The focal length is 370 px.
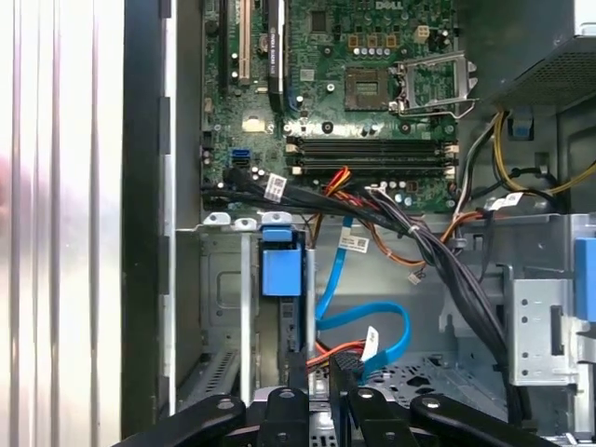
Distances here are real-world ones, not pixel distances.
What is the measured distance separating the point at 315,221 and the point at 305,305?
0.100m

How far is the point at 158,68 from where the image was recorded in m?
0.197

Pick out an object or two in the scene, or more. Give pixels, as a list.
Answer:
- blue cable (371,309)

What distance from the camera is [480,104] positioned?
330 millimetres

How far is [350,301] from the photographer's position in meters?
0.369

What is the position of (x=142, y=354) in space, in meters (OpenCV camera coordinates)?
(-0.081, 0.067, 0.193)

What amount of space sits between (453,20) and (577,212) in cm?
21.8

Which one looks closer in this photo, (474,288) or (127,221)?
(127,221)

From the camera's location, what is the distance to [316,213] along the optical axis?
29.4cm

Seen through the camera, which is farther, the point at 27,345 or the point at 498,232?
the point at 27,345

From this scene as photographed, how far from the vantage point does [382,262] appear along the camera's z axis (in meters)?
0.369

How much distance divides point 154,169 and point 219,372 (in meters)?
0.179

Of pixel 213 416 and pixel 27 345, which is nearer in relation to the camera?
pixel 213 416

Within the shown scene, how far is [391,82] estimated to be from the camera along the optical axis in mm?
357

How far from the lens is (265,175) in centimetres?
35.3

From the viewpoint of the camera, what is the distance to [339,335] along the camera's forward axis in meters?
0.369

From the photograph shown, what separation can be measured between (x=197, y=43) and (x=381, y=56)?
174 mm

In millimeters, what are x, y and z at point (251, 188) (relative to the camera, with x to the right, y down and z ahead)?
(-34, -31, 290)
